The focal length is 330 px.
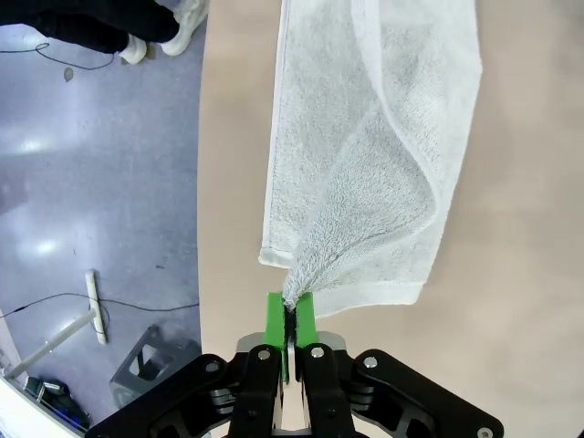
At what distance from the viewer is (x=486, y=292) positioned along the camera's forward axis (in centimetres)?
28.1

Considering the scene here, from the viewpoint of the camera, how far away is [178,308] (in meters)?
1.524

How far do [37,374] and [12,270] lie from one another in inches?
45.69

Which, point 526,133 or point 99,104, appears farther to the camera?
point 99,104

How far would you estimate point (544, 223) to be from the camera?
249 mm

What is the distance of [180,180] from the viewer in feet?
4.322

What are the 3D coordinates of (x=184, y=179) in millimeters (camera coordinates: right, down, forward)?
(-435, -190, 1311)

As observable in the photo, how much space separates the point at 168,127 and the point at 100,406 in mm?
2311

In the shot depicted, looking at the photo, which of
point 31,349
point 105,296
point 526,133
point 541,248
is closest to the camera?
point 526,133

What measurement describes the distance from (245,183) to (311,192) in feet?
0.208

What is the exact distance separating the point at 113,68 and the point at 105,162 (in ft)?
1.466

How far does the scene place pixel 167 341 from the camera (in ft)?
5.292

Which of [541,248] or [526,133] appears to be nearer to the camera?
[526,133]

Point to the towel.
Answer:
(365, 154)

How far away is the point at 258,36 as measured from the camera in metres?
0.265

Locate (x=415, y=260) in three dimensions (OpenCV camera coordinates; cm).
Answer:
(10.8, 3.0, 27.3)

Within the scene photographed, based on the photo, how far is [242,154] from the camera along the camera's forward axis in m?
0.300

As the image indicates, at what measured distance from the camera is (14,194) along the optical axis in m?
1.667
